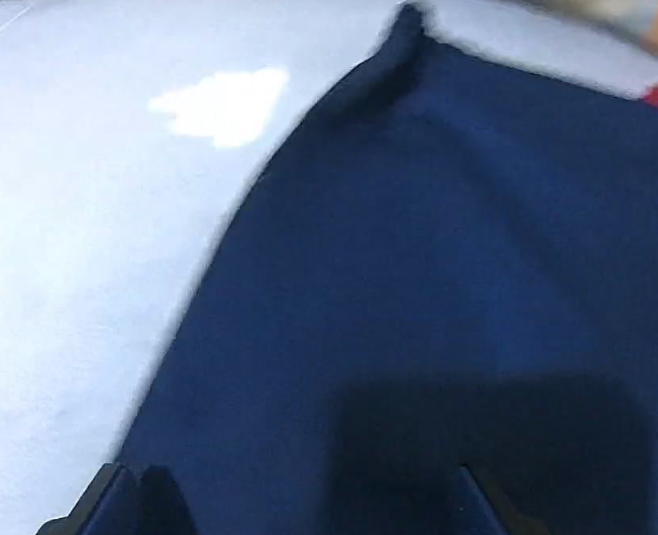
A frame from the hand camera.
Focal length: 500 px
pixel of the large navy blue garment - x=542, y=327
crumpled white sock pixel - not found
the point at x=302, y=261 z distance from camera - 15 cm
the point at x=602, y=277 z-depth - 15 cm
